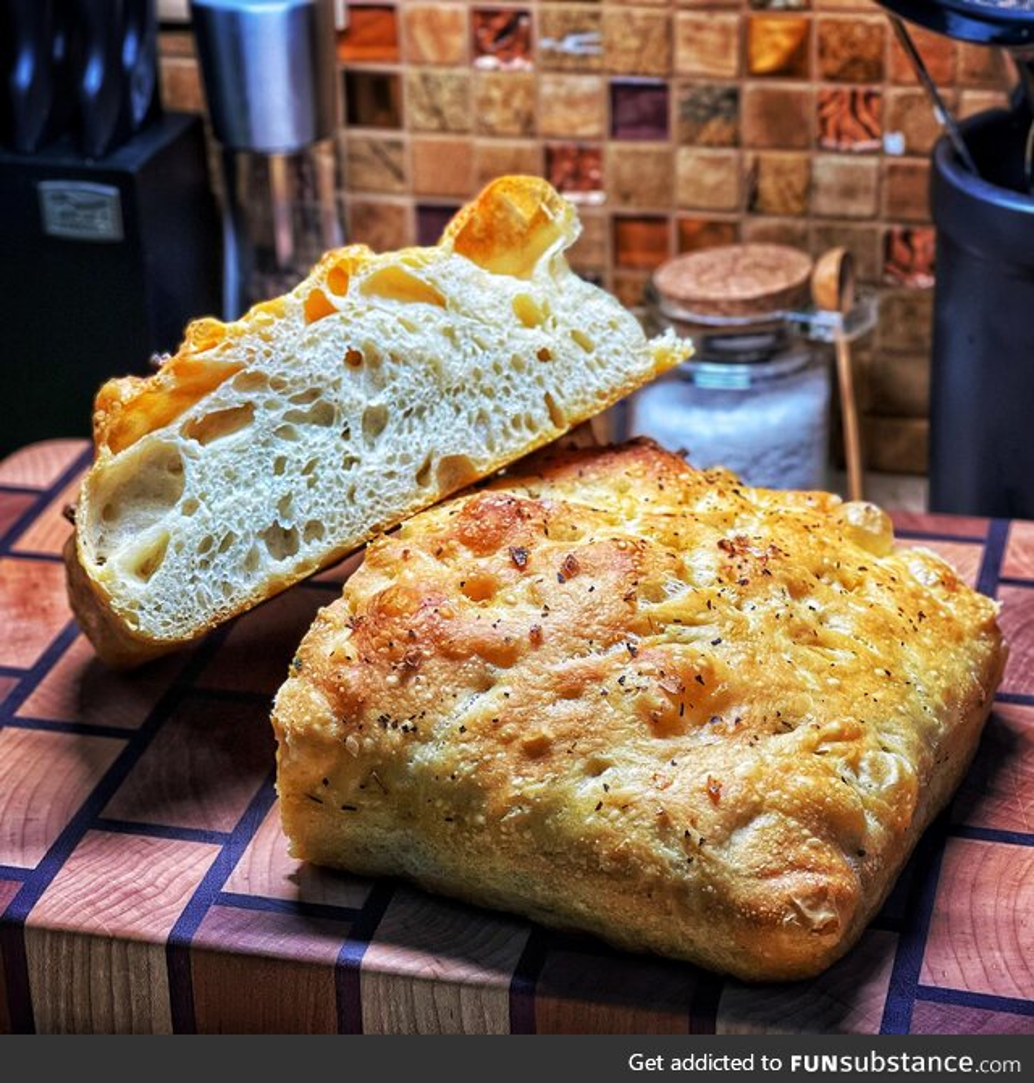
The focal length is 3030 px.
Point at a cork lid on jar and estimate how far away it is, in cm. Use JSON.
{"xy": [735, 280], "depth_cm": 110.5}
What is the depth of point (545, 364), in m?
0.953
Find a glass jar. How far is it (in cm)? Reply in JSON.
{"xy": [740, 400], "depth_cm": 111.3}
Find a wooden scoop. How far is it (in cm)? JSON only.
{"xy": [840, 301], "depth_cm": 110.4}
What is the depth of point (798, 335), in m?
1.108
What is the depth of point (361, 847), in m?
0.869
